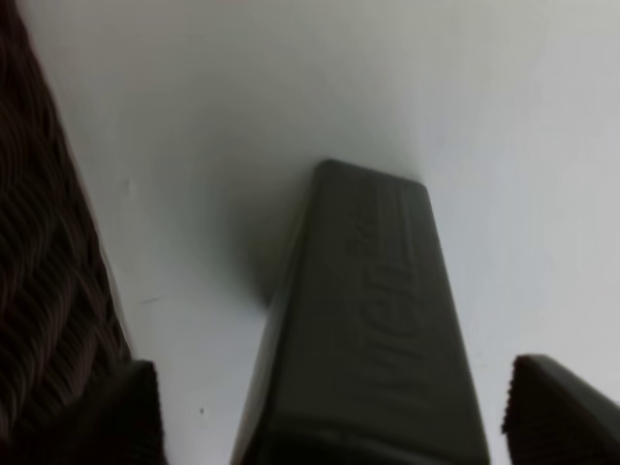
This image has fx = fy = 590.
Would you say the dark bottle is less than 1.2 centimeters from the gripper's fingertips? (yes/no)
no

